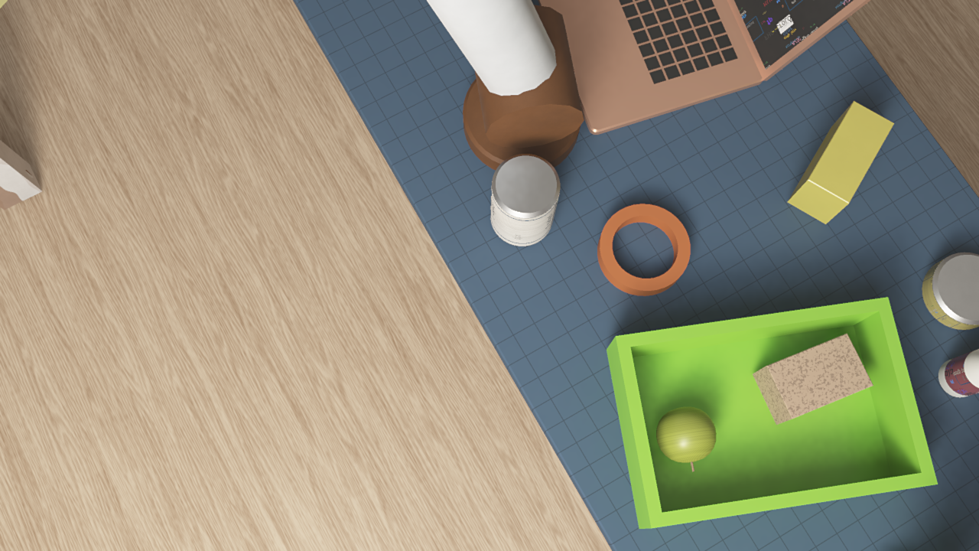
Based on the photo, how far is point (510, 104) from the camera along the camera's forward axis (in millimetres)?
984

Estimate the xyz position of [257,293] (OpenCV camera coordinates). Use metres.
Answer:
(-0.445, 0.034, 1.815)

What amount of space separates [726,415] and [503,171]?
370mm

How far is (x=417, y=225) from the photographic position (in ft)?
6.086

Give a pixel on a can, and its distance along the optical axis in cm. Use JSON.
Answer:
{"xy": [524, 199], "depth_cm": 101.2}

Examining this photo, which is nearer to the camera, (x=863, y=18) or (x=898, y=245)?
(x=898, y=245)

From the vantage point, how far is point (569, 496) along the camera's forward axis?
172.1cm

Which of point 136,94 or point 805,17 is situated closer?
point 805,17

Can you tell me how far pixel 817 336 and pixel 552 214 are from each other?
337 millimetres

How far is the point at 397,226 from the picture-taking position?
1.854 meters

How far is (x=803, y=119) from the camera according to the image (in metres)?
1.160

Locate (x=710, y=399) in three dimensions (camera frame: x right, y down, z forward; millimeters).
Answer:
(248, 139, 1065)

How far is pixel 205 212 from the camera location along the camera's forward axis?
1857mm

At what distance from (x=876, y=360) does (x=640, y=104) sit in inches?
15.81

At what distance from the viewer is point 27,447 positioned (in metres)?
1.733

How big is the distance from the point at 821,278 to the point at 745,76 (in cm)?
26.4

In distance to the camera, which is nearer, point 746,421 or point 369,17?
point 746,421

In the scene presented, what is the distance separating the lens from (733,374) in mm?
1072
